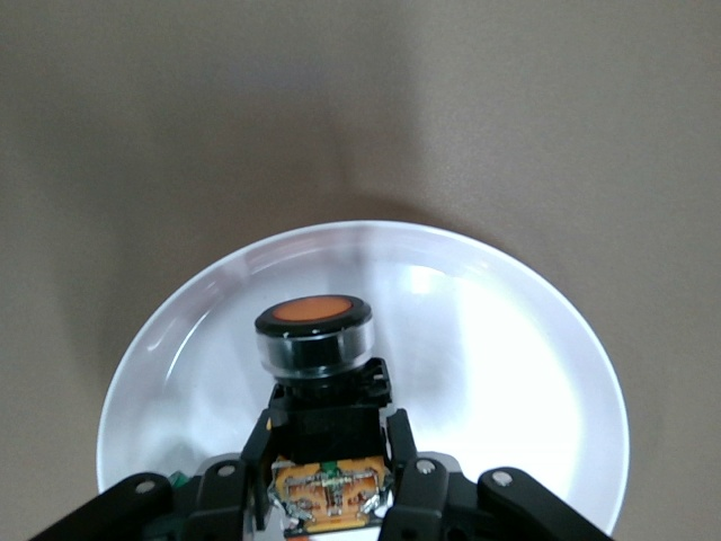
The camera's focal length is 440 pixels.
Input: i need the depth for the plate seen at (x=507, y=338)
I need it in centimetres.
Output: roughly 14.6 centimetres
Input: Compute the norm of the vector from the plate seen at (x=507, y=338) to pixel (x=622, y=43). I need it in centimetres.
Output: roughly 9.8 centimetres
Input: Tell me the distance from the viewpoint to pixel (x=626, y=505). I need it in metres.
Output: roughly 0.171 metres
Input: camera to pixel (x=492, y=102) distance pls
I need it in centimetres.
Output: roughly 13.5 centimetres
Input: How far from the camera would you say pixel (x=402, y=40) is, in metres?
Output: roughly 0.131 metres
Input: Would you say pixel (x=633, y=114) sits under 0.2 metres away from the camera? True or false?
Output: true
